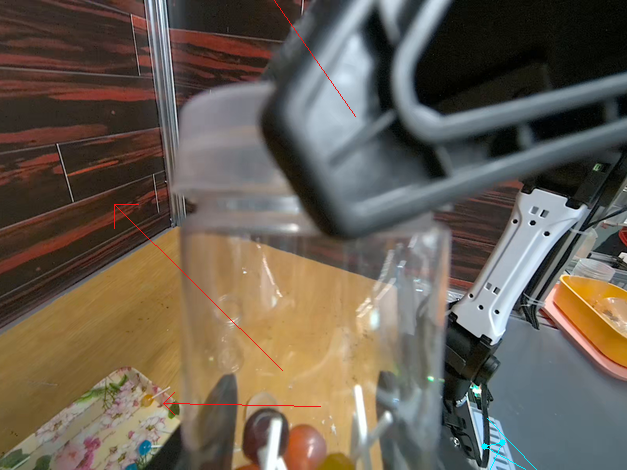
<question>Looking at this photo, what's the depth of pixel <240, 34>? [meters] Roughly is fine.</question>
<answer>0.59 m.</answer>
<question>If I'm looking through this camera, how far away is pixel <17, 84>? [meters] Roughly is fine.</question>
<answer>0.40 m.</answer>
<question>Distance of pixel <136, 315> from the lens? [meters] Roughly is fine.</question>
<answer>0.49 m.</answer>
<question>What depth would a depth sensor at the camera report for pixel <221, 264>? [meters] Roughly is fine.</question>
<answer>0.06 m.</answer>
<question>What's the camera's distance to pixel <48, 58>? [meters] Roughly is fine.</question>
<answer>0.43 m.</answer>
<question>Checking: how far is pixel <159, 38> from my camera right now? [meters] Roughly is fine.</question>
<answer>0.61 m.</answer>
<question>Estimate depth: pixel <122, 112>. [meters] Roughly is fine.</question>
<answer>0.58 m.</answer>
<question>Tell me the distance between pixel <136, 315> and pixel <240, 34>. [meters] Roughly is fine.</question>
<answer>0.61 m.</answer>
